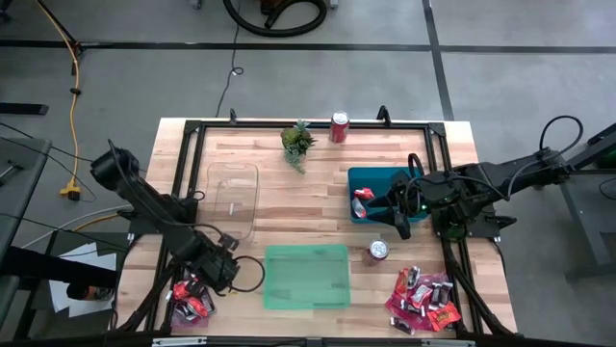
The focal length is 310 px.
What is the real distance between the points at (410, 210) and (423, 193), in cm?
5.0
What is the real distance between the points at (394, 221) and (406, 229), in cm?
3.2
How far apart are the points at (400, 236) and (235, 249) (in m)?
0.465
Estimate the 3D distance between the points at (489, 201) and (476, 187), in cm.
26.0
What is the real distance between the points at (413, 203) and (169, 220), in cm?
54.9
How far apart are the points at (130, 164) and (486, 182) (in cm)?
76.7
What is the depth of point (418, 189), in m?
0.703
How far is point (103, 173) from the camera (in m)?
0.673
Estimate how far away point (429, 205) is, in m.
0.686
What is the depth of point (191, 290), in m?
0.812
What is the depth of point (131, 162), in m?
0.680
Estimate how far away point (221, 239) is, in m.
0.882
